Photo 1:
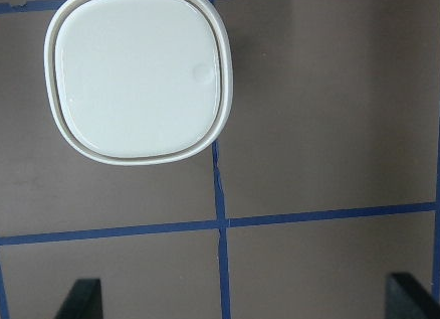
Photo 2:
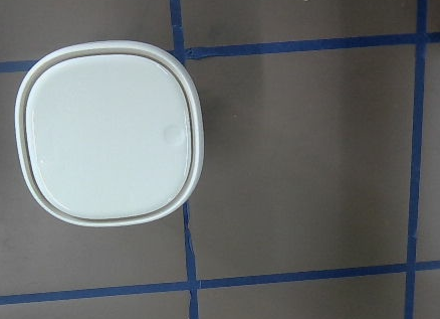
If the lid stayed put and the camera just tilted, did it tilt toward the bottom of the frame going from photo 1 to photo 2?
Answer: no
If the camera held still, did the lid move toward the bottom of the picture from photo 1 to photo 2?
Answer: yes
